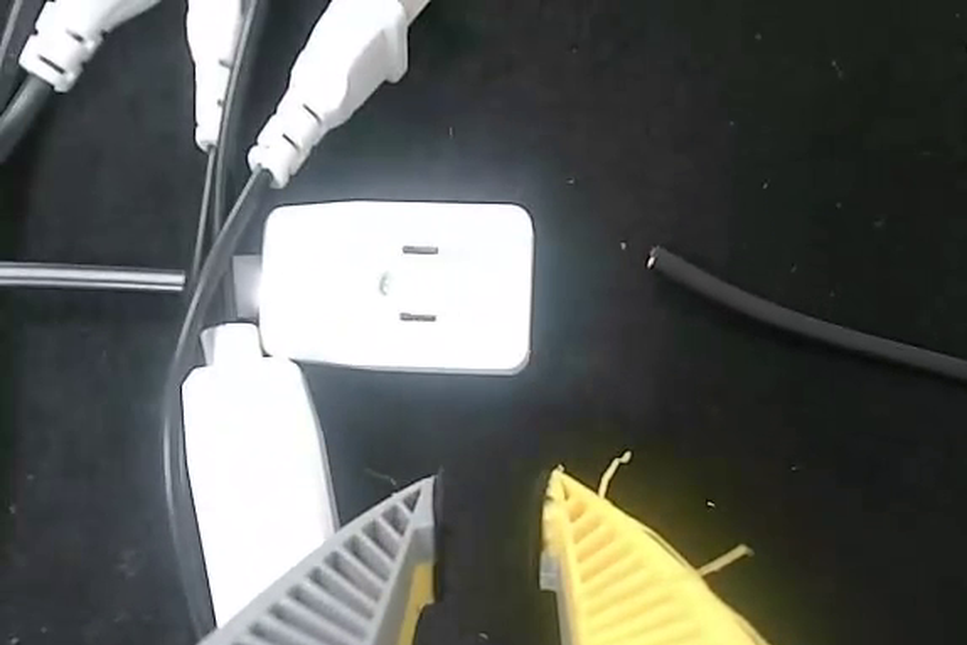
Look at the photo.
### Would you mind estimating how wide the white outlet socket is?
(A) 0.5 centimetres
(B) 3.0 centimetres
(C) 0.9 centimetres
(D) 1.7 centimetres
(B) 3.0 centimetres

### I'd like to know the distance between the white outlet socket located at column 396, row 287 and the long white casing located at column 255, row 480.
(A) 4.2 centimetres
(B) 8.9 centimetres
(A) 4.2 centimetres

### distance camera the long white casing
(A) 12.8 centimetres
(B) 7.3 centimetres
(C) 22.5 centimetres
(A) 12.8 centimetres

